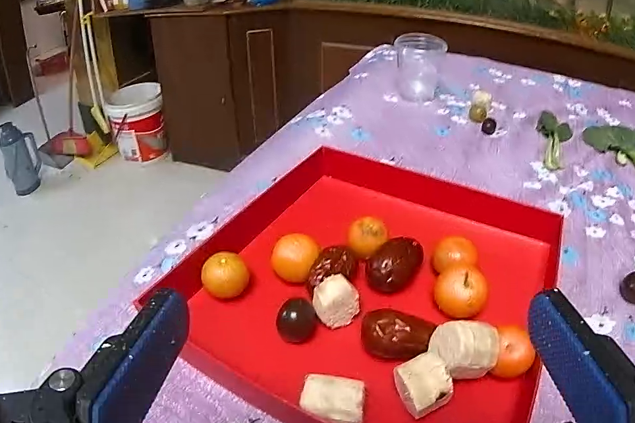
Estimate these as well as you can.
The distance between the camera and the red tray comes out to 23.5 cm.
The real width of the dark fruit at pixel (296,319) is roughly 2.5 cm.
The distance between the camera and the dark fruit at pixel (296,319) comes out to 23.4 cm.
